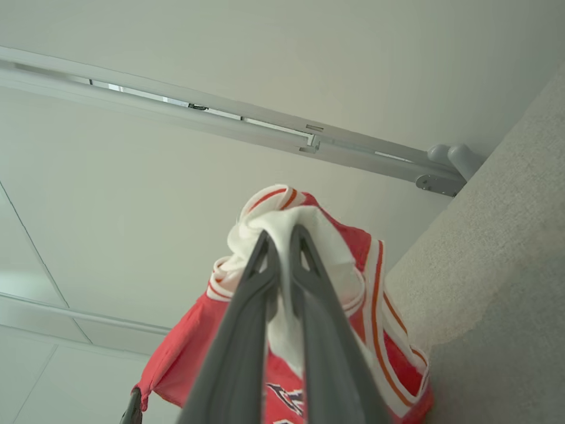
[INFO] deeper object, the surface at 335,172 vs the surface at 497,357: The surface at 335,172
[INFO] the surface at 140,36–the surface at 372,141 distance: 19 in
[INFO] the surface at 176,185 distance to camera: 27 in
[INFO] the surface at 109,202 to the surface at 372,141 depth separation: 6 in
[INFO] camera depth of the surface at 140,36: 20 in
